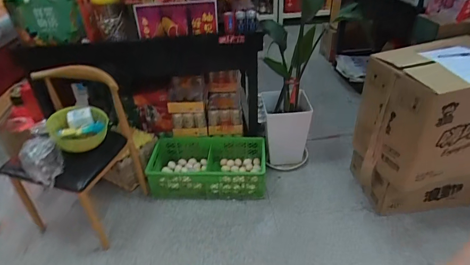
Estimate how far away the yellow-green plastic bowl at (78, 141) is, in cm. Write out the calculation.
Endpoints: (45, 125), (108, 125)
Physical size ≈ 28.1 cm
Size in pixels = 108 - 45 = 63 px
Focal length ≈ 320 px
Depth = focal length * physical size / size in pixels = 320 * 28.1 / 63 = 142.7 cm
